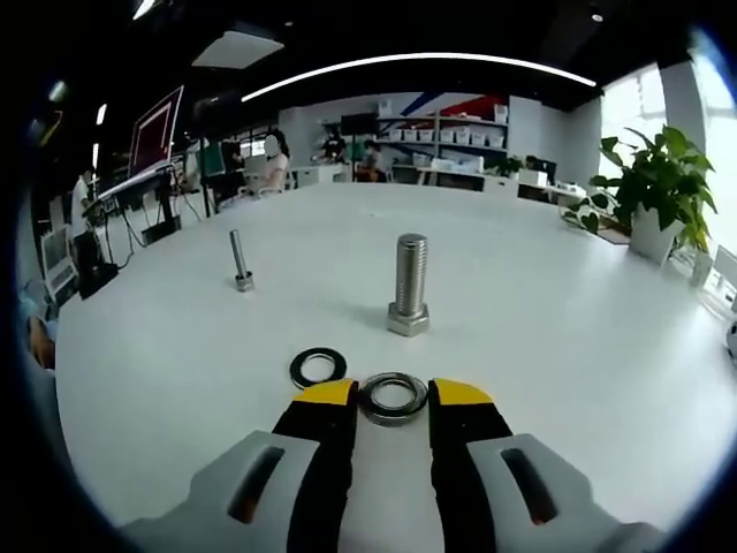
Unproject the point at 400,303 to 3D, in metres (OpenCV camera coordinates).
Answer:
(0.012, 0.019, 0.161)

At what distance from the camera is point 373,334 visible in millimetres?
164

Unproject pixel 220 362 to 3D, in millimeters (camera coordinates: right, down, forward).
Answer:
(-107, 58, 128)

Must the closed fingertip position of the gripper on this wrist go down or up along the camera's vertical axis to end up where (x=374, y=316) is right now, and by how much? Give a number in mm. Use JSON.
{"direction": "up", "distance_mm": 24}

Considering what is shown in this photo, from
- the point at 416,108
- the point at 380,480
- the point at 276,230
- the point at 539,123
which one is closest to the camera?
the point at 380,480

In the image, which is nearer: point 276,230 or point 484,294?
point 484,294

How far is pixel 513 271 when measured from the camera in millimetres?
258

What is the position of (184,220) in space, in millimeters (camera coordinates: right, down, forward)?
(-1627, -444, 1487)

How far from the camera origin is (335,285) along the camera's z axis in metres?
0.225

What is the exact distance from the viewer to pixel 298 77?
305.0cm

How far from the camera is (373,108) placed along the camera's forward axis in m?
3.924

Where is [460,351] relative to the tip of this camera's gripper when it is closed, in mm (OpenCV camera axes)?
(39, -5, 19)

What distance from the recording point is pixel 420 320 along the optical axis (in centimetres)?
16.1

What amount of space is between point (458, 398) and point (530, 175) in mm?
2785

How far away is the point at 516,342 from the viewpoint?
15.2 cm

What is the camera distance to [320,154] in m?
4.395

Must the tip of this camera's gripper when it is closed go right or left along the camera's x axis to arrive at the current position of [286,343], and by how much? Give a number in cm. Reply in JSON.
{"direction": "left", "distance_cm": 7.6}

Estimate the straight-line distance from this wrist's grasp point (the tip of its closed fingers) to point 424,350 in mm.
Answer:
28

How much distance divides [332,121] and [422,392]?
17.193ft

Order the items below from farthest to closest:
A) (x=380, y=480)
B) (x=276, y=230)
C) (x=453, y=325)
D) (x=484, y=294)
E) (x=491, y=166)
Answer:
(x=491, y=166)
(x=276, y=230)
(x=484, y=294)
(x=453, y=325)
(x=380, y=480)

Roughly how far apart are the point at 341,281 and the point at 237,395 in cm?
14.5

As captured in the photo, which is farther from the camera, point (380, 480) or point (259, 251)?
point (259, 251)

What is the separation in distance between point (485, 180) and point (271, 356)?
2727 millimetres

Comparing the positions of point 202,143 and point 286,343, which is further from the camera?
point 202,143

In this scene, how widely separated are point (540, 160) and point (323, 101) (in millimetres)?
4180

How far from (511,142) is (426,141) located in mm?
1551

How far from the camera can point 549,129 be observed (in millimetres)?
2954
